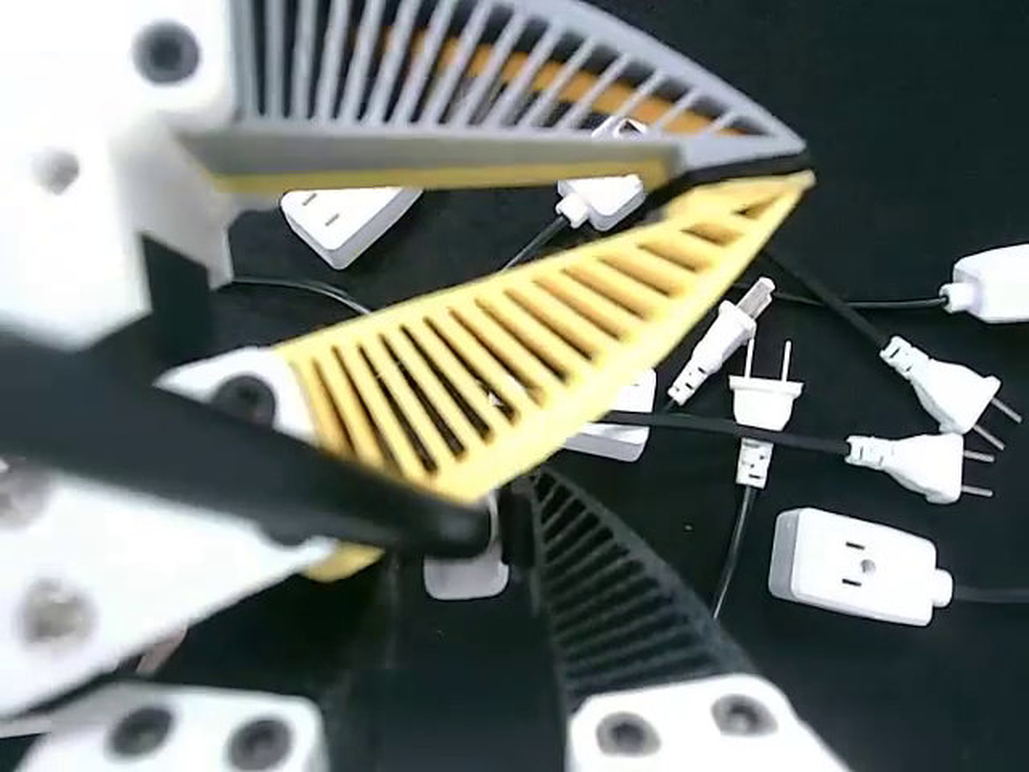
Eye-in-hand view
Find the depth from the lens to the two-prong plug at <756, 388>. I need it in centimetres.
Roughly 26.1 cm from the viewpoint.
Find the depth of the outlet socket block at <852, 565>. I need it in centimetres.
Roughly 23.9 cm from the viewpoint.
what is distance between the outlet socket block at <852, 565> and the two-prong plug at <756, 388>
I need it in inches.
Looks like 2.6 in.
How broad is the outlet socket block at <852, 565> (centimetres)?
Around 3.1 cm across.
